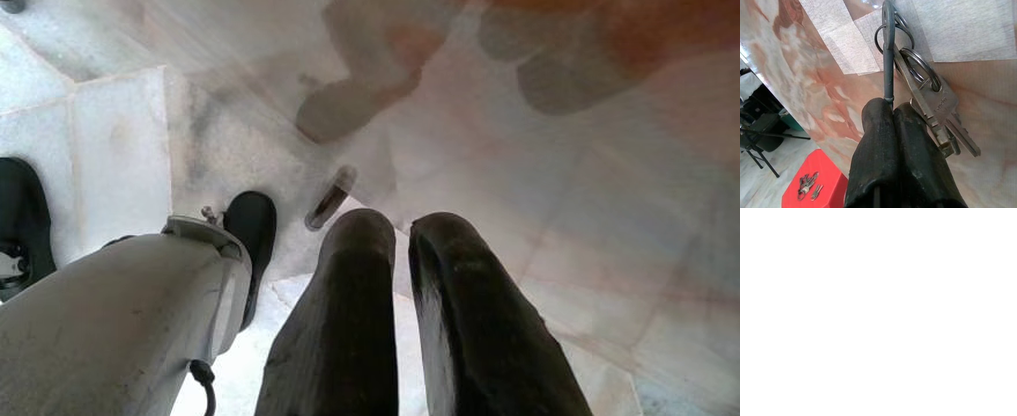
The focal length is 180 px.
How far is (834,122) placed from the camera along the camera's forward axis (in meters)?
0.206

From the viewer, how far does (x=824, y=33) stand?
0.408ft

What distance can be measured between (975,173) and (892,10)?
0.420 ft

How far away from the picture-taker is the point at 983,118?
9.7cm

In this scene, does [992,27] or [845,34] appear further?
[845,34]

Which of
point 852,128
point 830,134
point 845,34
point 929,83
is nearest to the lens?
point 929,83

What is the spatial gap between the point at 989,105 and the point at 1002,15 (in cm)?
4.4

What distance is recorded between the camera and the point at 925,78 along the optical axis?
91mm

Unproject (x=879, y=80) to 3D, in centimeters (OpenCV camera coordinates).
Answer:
(-0.1, -1.6, 12.5)

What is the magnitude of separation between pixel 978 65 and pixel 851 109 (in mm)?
120

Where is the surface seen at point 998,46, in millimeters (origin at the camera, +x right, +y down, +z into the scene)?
(48, -23, 71)

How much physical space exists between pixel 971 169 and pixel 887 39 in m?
0.114

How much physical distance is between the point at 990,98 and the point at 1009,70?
17 millimetres

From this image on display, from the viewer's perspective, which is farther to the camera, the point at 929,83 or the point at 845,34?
the point at 845,34

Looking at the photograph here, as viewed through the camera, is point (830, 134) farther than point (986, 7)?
Yes

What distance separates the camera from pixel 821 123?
227 millimetres

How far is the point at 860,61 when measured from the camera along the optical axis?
123mm

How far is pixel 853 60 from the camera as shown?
12.7 centimetres

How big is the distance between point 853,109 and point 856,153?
4.13 inches

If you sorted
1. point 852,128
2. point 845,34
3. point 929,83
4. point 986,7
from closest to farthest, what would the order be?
point 986,7, point 929,83, point 845,34, point 852,128

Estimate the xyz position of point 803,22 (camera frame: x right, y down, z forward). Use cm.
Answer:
(-5.7, -5.9, 13.0)

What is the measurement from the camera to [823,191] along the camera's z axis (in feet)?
2.027

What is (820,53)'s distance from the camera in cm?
14.3
